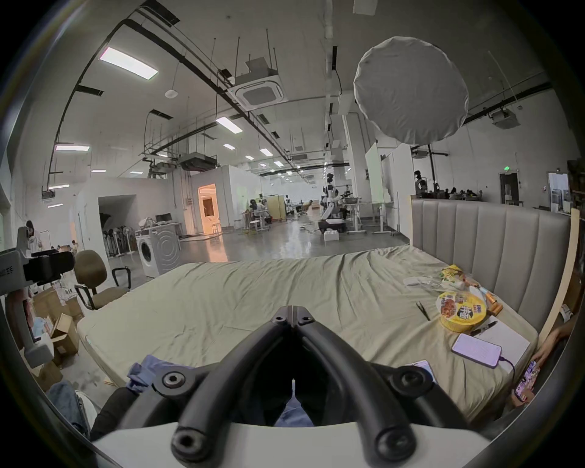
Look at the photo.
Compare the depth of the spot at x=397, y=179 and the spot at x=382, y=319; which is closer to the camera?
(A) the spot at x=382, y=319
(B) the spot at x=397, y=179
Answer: A
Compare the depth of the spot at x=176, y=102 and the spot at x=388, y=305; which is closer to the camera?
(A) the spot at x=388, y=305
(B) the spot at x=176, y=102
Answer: A
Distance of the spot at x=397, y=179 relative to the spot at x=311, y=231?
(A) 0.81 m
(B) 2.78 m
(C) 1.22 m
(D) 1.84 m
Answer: B
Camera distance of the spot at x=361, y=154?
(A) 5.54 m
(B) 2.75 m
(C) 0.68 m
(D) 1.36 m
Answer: A
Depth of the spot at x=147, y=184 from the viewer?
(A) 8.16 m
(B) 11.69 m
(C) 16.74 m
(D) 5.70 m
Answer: D
